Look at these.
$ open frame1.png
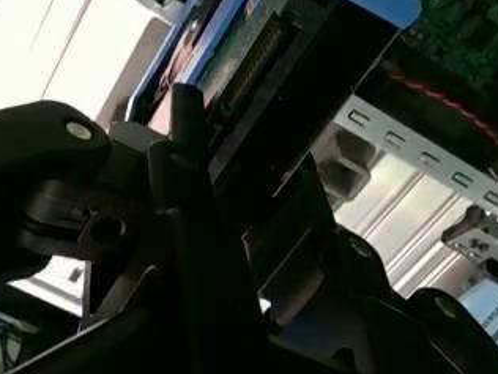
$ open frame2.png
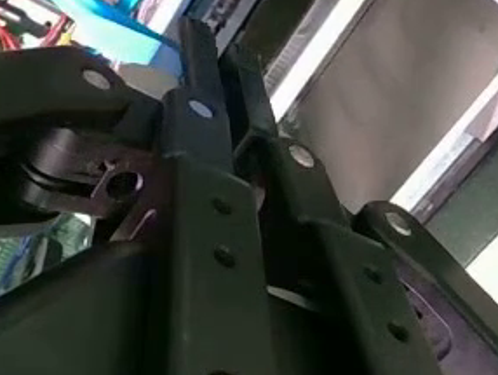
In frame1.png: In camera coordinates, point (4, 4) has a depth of 45.0 cm.
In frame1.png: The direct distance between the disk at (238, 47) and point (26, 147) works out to 6.7 cm.
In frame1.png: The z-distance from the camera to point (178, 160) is 11.4 cm.
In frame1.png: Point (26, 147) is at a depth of 9.7 cm.
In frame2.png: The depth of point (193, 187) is 9.4 cm.
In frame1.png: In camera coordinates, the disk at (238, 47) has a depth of 14.9 cm.
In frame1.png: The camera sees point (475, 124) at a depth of 33.0 cm.
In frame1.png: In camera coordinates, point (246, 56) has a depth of 14.0 cm.
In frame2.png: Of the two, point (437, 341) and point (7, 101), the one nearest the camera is point (7, 101).
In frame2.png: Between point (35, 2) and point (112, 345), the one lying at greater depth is point (35, 2).
